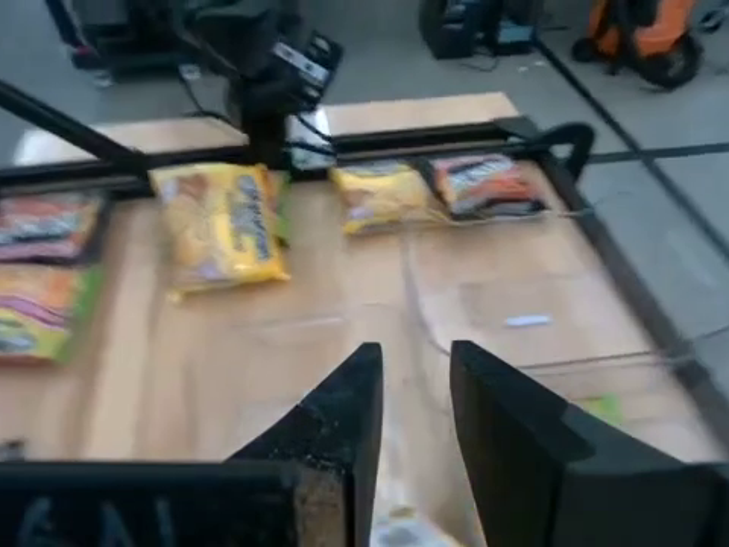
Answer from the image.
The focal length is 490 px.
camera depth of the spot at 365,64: 270.9 centimetres
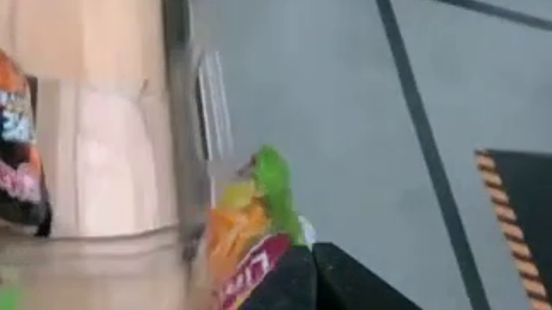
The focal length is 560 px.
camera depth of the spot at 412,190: 171.8 centimetres
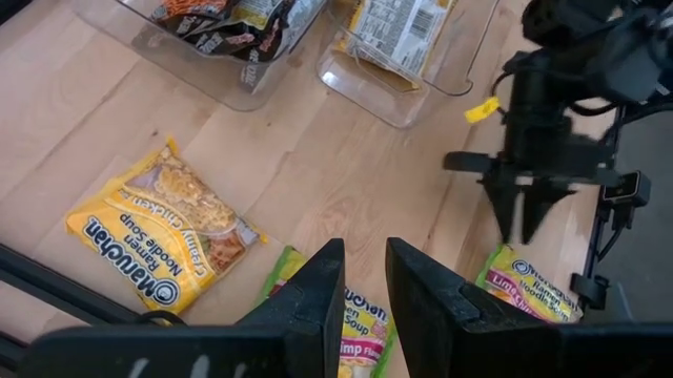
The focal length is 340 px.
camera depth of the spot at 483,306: 6.1 centimetres
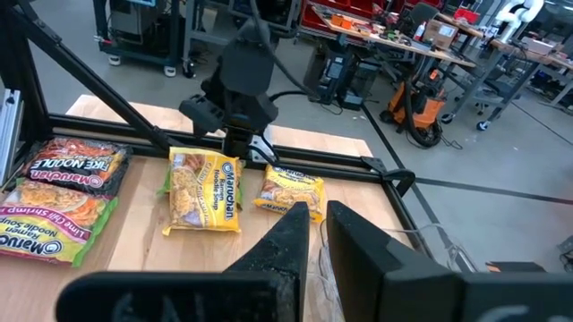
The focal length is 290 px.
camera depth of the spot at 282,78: 313.9 centimetres
